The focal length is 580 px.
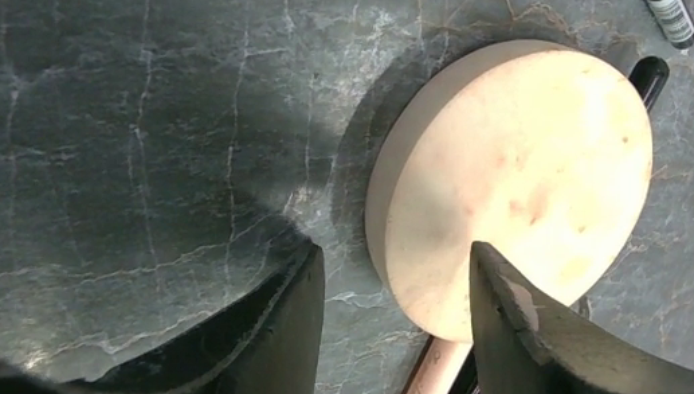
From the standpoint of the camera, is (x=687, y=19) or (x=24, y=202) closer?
(x=24, y=202)

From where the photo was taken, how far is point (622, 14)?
175 mm

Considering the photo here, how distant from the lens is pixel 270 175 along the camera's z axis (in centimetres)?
13.4

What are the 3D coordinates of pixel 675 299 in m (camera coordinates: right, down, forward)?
(0.196, 0.061, 0.328)

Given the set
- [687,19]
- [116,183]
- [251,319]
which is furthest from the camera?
[687,19]

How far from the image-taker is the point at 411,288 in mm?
154

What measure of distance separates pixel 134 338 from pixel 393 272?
63mm

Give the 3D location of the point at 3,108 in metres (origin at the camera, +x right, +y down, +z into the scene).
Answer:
(-0.056, -0.015, 0.100)

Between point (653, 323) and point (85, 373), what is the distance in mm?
305

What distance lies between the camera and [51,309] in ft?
0.400

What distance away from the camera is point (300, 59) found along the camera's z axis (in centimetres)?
12.4

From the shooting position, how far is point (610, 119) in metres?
0.154

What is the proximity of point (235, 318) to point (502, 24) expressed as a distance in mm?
103

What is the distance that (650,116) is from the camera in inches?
8.44

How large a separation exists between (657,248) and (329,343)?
0.191 metres

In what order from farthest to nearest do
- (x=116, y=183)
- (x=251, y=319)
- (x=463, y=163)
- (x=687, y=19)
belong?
(x=687, y=19), (x=463, y=163), (x=116, y=183), (x=251, y=319)

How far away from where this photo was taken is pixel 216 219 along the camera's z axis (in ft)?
0.435

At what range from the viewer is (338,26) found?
125 mm

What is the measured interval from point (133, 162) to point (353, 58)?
0.168 ft

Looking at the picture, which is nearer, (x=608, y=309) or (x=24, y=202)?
(x=24, y=202)

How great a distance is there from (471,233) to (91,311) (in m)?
0.092

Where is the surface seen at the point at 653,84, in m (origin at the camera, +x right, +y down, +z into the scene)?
(0.096, -0.036, 0.173)
